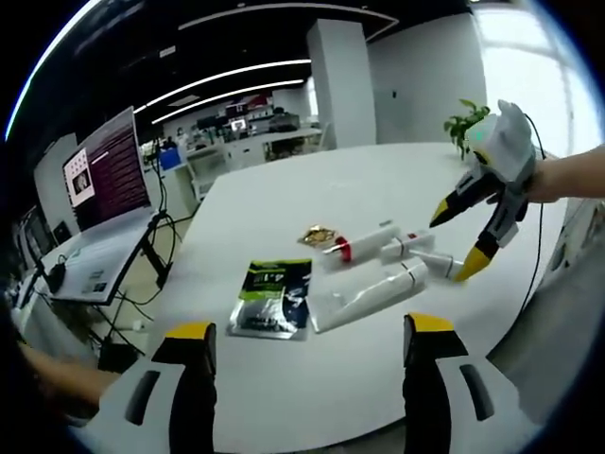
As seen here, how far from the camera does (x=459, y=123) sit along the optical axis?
0.71m

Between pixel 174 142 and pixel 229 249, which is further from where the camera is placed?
pixel 174 142

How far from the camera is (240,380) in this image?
187 millimetres

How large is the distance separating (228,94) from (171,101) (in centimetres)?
167.6

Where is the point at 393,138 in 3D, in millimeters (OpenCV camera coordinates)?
(1558, -1592, 3127)

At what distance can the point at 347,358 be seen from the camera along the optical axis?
0.20m

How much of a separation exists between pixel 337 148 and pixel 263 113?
3.22 m

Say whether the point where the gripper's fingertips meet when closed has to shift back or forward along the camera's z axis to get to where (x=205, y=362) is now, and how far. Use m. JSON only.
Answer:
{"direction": "back", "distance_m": 0.062}

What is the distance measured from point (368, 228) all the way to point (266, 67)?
19.158 feet

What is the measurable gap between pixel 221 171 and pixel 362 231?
69.25 inches

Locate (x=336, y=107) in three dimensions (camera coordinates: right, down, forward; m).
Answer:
(0.415, -1.713, 2.492)

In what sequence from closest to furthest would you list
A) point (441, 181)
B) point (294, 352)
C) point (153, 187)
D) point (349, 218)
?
1. point (294, 352)
2. point (349, 218)
3. point (441, 181)
4. point (153, 187)

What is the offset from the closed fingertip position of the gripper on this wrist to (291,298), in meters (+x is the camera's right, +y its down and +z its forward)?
(-0.021, 0.058, 0.170)

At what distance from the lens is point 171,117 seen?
13.374ft

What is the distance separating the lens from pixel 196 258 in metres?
0.42

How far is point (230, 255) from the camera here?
0.41m

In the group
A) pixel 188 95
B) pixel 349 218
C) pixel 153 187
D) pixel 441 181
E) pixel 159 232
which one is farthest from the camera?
pixel 188 95

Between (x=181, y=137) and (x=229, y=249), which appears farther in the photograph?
(x=181, y=137)

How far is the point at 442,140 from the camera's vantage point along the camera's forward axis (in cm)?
218.3

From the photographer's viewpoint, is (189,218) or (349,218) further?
(189,218)

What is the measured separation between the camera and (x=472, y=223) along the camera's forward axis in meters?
0.37

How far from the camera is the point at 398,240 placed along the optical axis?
33.1cm

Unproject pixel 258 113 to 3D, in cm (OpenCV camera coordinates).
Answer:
(-132.7, -312.3, 476.1)

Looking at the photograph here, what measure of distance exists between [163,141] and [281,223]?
581.7 centimetres

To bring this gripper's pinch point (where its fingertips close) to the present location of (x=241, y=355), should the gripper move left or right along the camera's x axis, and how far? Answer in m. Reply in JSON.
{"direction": "left", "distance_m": 0.085}

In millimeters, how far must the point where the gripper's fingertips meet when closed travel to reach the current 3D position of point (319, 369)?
140

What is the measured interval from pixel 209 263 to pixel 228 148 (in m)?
2.11
